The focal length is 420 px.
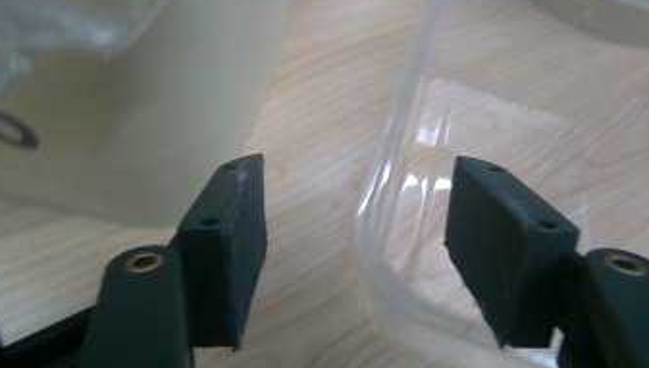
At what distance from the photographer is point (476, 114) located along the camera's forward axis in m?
0.21

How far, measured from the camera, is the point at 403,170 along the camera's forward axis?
18.3 centimetres

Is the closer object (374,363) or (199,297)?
(199,297)

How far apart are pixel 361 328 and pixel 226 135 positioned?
0.08 meters

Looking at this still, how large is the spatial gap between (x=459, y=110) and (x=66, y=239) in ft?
0.59

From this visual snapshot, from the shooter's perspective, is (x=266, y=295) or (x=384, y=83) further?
(x=384, y=83)

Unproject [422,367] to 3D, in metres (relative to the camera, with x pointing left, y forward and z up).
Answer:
(-0.032, 0.139, -0.060)

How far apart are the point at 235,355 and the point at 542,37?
0.25 metres

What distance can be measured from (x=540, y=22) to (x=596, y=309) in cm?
25.5

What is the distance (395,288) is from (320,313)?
2.9 cm

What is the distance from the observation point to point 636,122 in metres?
0.22

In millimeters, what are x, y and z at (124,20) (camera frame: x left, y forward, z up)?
(34, 70, 28)

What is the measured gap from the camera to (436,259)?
161 mm

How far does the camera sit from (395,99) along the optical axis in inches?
7.87

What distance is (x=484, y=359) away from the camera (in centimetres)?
14.2

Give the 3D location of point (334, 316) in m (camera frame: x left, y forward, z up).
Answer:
(-0.003, 0.143, -0.045)

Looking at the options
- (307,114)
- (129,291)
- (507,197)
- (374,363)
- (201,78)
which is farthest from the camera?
(307,114)

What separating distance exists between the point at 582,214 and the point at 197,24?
0.17 meters

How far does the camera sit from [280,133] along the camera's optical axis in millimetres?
184

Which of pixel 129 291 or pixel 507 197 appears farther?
pixel 507 197

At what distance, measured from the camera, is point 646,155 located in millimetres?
210

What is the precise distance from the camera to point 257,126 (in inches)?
7.25

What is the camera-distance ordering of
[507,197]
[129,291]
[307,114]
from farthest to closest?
[307,114], [507,197], [129,291]
